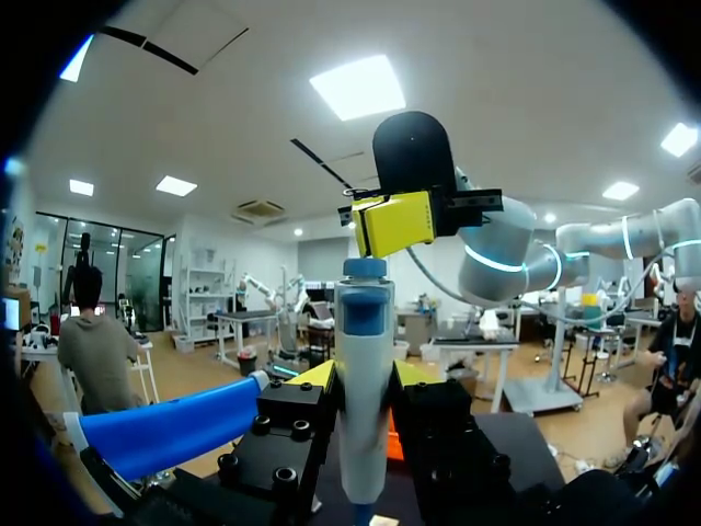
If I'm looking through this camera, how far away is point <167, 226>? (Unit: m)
Close to 3.982m.
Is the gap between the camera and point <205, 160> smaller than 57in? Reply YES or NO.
NO
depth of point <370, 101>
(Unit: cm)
Point <370, 101> sits about 144.1cm away.
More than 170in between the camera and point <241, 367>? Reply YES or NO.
NO
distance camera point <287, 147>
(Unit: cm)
Point <287, 147> sits about 213.8cm away.
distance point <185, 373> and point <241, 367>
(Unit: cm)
Straight line: 82.9cm.
